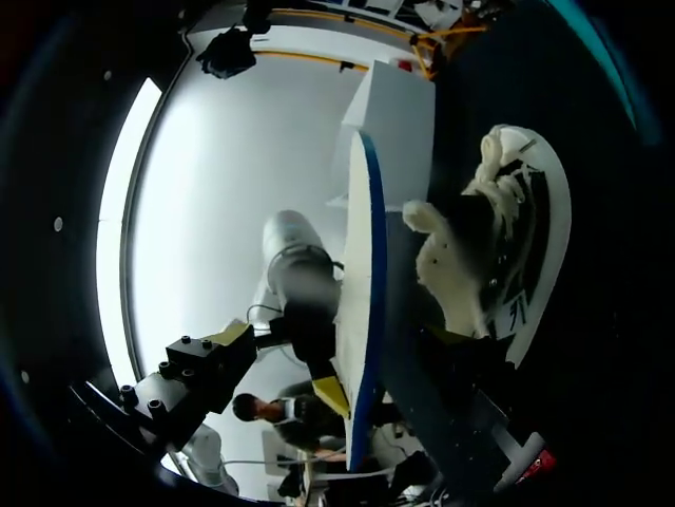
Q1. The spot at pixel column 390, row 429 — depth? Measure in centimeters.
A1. 140.0 cm.

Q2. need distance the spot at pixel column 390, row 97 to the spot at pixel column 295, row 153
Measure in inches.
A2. 52.1 in.

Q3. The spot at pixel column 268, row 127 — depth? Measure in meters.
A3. 1.450 m.

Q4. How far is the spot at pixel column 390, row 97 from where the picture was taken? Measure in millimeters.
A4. 332 mm.

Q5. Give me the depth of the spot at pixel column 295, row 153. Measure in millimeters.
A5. 1514 mm.

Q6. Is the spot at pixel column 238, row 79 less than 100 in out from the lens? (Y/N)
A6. Y.

